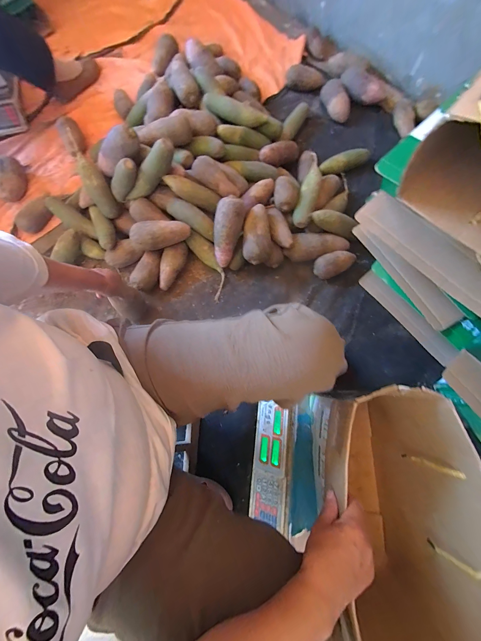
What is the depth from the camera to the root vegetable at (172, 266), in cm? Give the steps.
Edges: (177, 244), (167, 290)
Actual size across the view: about 14.9 cm
Size in pixels = sqrt((177 - 167)^2 + (290 - 244)^2) = 47 px
Focal length: about 260 px
Depth = focal length * actual size / size in pixels = 260 * 14.9 / 47 = 82.4 cm
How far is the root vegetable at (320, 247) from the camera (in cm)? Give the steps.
Edges: (285, 249), (348, 249)
Actual size across the view: about 19.8 cm
Size in pixels = 348 - 285 = 63 px
Depth = focal length * actual size / size in pixels = 260 * 19.8 / 63 = 81.7 cm
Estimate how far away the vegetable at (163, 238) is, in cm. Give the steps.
Edges: (129, 238), (191, 232)
Actual size across the view: about 18.6 cm
Size in pixels = sqrt((191 - 129)^2 + (238 - 232)^2) = 62 px
Depth = focal length * actual size / size in pixels = 260 * 18.6 / 62 = 78.0 cm
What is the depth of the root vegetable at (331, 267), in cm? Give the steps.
Edges: (314, 274), (354, 254)
Actual size across the view: about 13.9 cm
Size in pixels = sqrt((354 - 314)^2 + (274 - 254)^2) = 45 px
Depth = focal length * actual size / size in pixels = 260 * 13.9 / 45 = 80.3 cm
